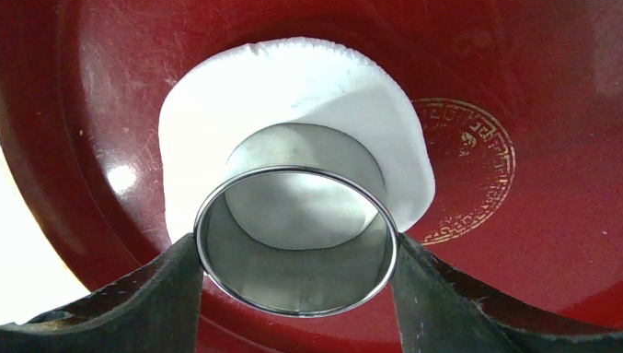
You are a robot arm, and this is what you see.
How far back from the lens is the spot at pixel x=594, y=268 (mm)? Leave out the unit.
180

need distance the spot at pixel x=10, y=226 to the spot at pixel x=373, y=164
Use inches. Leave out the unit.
7

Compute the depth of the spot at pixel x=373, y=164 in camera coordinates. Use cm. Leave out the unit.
14

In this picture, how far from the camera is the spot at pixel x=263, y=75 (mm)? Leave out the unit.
129

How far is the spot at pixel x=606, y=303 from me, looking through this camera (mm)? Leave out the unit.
191

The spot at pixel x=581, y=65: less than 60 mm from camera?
no

